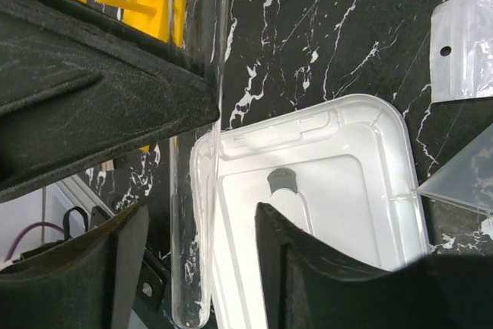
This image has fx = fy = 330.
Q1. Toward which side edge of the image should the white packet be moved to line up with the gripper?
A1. Left

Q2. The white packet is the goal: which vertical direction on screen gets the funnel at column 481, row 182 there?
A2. Up

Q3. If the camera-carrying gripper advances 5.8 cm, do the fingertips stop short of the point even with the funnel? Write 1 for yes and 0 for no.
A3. 0

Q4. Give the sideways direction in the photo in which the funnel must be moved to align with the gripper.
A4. Left

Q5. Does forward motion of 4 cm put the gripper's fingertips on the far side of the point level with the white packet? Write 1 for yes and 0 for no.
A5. 0

